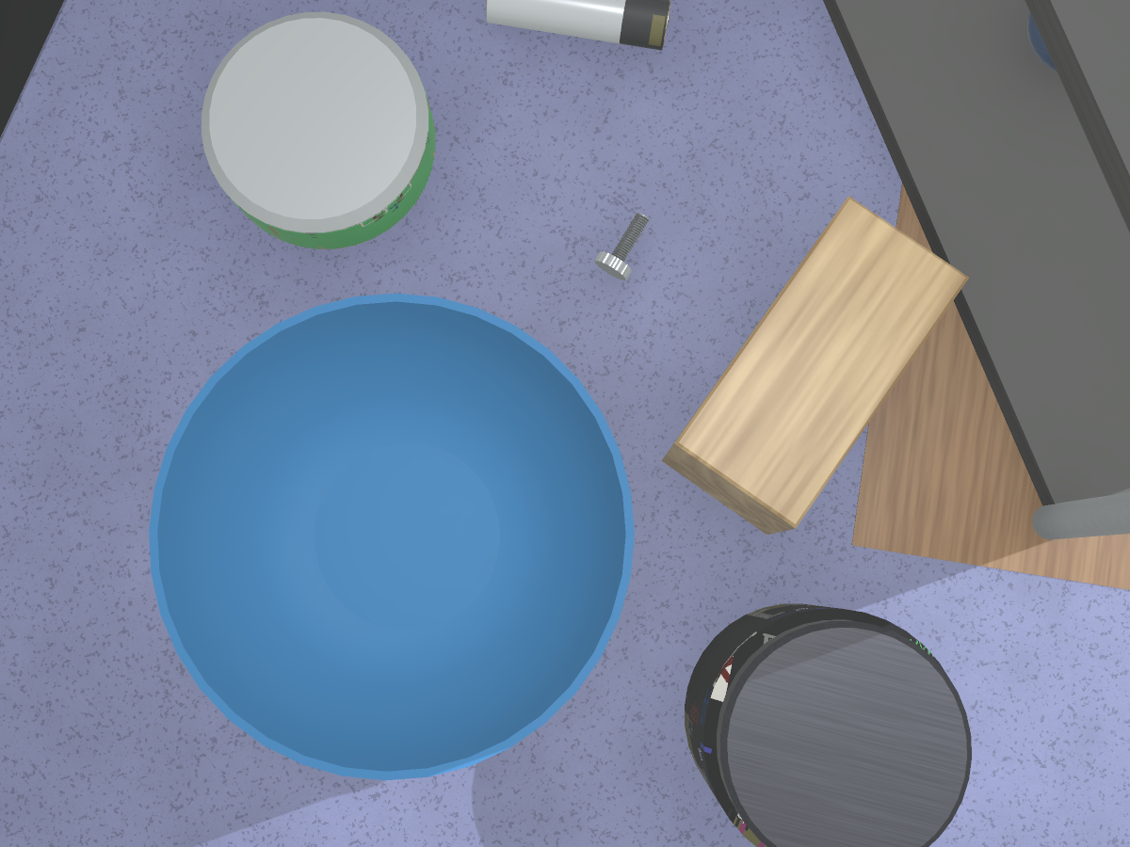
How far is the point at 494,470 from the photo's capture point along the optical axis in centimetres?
54.1

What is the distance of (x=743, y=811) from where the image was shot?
0.427 m

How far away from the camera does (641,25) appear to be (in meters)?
0.545

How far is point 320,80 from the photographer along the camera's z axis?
527mm

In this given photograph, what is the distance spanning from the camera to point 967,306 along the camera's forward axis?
53.8cm

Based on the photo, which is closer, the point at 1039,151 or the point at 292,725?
the point at 292,725

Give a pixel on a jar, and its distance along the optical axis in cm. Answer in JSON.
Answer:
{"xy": [828, 730], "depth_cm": 42.9}

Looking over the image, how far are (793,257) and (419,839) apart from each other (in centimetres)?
26.4

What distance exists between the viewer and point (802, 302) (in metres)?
0.477

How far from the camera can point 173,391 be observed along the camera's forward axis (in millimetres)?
550

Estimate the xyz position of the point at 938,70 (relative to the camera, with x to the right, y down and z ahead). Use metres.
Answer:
(0.144, -0.136, 0.547)

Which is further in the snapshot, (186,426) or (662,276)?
(662,276)

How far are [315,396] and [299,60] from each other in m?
0.125

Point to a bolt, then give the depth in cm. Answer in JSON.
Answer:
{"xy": [622, 249], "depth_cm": 54.5}

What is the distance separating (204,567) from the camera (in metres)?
0.513

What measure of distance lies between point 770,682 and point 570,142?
0.237 metres

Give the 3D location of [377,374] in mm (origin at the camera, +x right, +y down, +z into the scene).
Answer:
(-70, -19, 532)

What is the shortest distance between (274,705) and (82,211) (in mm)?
210
